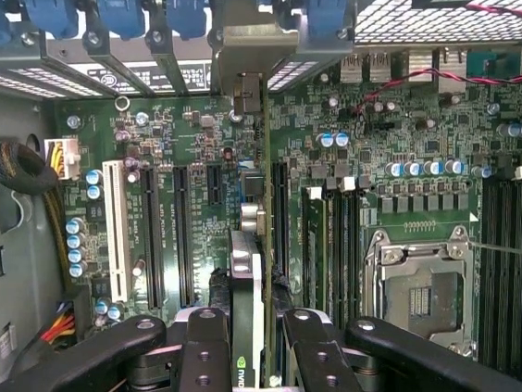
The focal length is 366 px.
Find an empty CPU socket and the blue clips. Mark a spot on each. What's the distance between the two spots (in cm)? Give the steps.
Empty CPU socket: at (420, 296), depth ≈ 24.4 cm
Blue clips: at (184, 11), depth ≈ 10.5 cm
Offset across the image ≈ 19.2 cm
Depth offset = 24.4 - 10.5 = 13.9 cm
Total distance = √(offset across the image² + depth offset²) = √(19.2² + 13.9²) = 23.7 cm
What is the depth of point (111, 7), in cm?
10.3
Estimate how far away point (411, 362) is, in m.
0.084
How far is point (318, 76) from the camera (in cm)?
22.6
